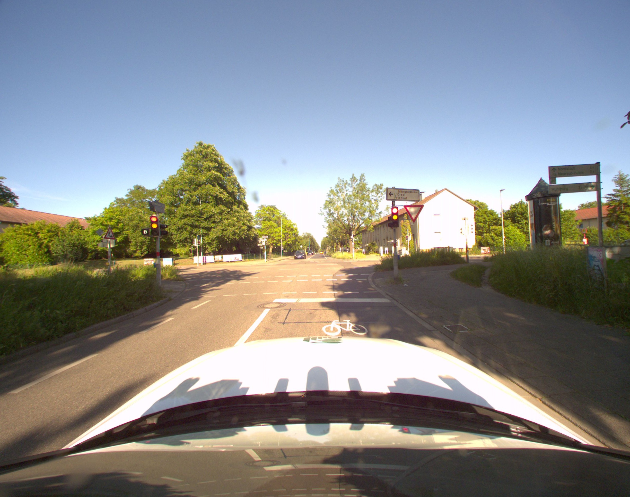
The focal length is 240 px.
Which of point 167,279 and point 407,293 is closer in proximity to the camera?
point 407,293

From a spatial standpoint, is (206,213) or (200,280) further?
(206,213)

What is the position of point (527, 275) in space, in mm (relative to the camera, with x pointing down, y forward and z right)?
(716, 6059, 5337)

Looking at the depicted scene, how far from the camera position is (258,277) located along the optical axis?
13073 mm

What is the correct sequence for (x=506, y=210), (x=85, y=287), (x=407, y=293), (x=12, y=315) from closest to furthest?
1. (x=12, y=315)
2. (x=85, y=287)
3. (x=407, y=293)
4. (x=506, y=210)

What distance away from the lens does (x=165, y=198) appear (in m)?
28.5

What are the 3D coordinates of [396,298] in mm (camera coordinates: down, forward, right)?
(1500, 7003, 2298)

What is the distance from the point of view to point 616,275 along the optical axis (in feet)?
16.0

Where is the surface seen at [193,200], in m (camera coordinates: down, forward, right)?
(-5.78, 29.31, -15.68)

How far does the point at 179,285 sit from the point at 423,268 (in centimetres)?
1266

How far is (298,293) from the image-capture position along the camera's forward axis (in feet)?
26.1

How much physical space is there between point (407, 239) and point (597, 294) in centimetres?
2573

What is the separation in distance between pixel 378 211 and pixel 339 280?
3276 cm

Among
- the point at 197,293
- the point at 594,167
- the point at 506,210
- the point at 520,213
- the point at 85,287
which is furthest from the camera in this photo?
the point at 506,210

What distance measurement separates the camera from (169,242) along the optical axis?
30.9 metres

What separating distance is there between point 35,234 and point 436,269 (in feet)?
158

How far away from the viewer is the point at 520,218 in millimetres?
33298

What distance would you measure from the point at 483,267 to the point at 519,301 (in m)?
5.73

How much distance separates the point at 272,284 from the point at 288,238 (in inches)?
1744

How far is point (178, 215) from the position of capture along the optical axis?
93.9 ft

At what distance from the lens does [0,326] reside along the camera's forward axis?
3.79 meters

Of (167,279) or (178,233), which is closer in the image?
(167,279)

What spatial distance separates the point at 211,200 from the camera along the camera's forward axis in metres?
30.4
